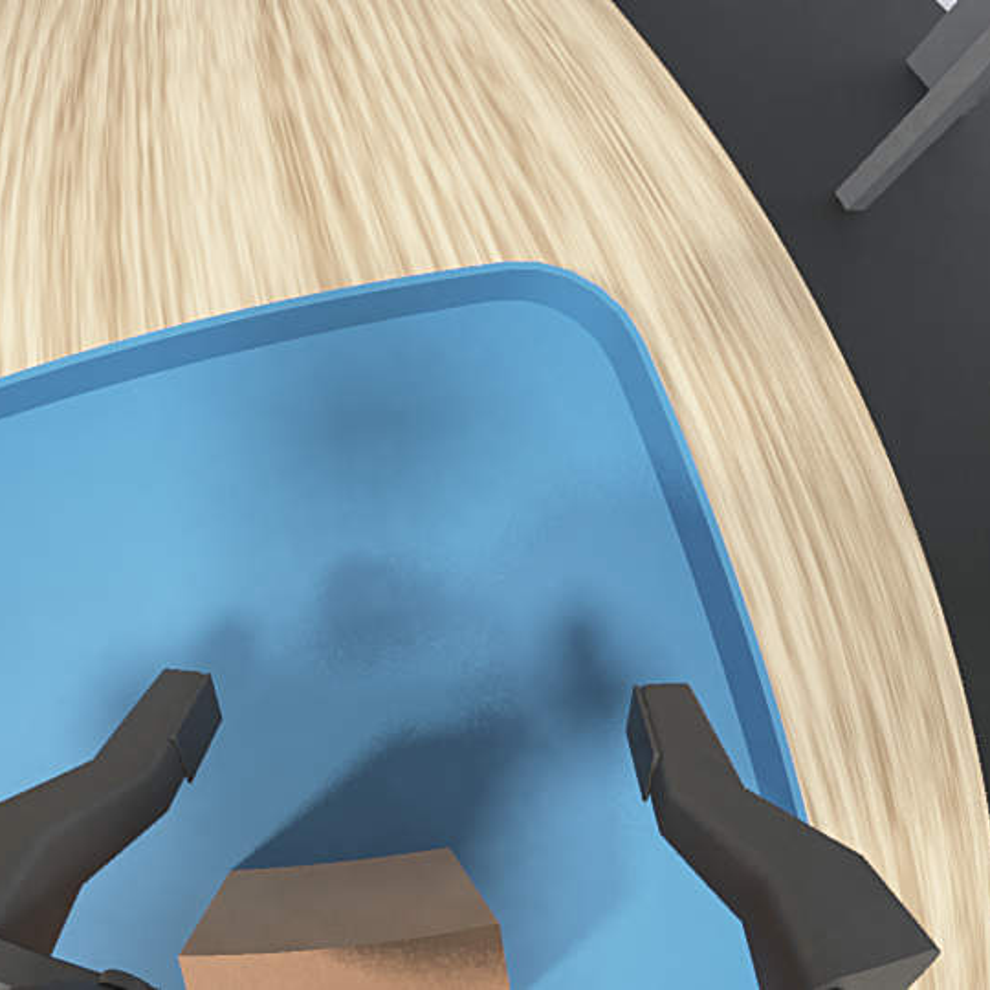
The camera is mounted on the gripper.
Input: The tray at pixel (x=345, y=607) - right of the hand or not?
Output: No.
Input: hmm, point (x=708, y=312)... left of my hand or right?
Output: Right.
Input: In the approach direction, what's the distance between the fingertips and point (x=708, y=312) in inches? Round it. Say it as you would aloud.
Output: Five inches.
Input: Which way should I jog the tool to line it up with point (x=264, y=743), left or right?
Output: Left.
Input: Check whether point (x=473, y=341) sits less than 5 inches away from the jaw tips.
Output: Yes.
